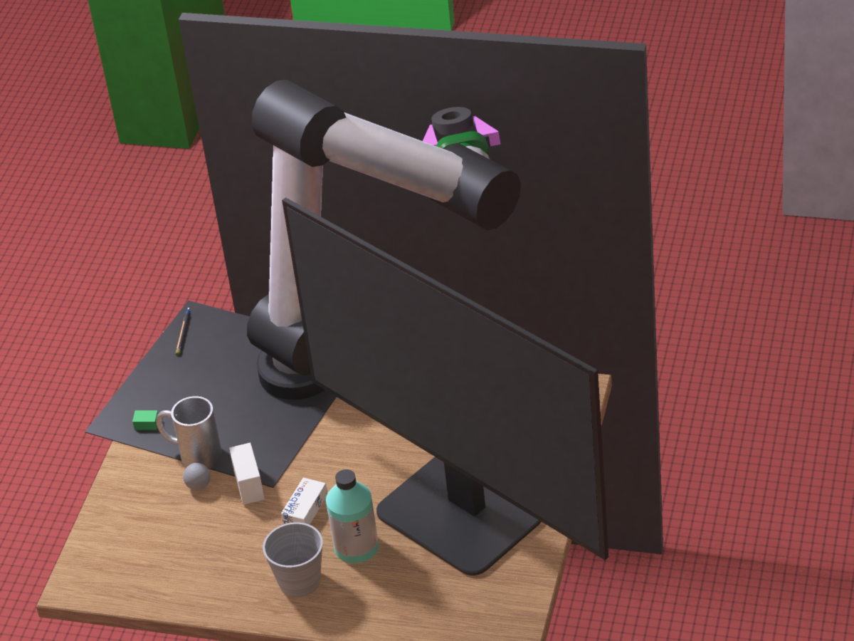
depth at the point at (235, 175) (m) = 4.22
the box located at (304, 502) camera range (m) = 3.68
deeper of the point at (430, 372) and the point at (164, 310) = point at (164, 310)
